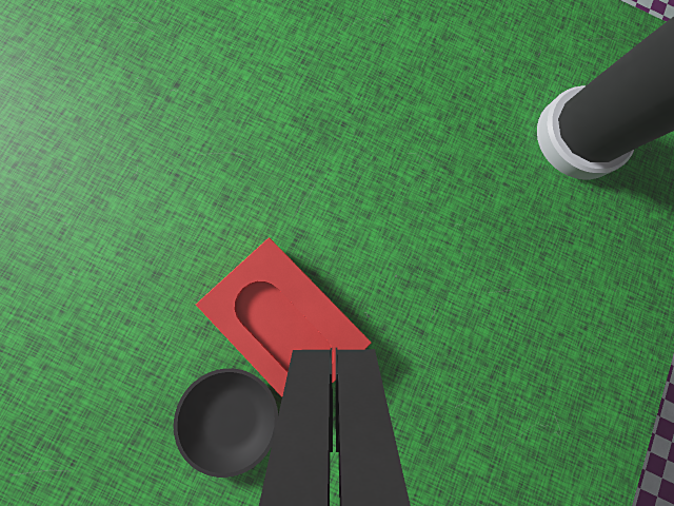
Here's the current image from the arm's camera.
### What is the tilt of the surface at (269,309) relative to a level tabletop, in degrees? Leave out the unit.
0

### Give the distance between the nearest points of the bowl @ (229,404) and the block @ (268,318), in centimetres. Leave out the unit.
0.4

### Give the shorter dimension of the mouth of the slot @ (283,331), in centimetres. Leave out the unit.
3.9

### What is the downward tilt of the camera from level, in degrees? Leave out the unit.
79

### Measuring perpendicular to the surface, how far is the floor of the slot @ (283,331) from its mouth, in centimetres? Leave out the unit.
0.8

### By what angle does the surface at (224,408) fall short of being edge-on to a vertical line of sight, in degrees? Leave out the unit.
90

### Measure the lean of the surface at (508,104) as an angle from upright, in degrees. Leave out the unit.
90

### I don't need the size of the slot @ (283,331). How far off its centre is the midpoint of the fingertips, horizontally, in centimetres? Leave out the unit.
2.7

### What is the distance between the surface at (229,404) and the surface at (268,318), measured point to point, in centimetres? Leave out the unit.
7.7

